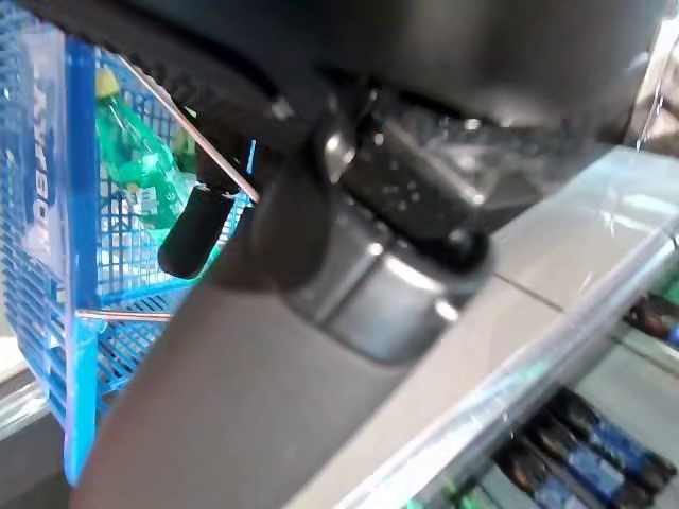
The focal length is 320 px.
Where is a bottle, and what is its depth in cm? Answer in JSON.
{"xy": [647, 467], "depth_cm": 48.4}
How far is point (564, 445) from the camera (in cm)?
53.3
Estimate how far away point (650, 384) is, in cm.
60.7
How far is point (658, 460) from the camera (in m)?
0.48
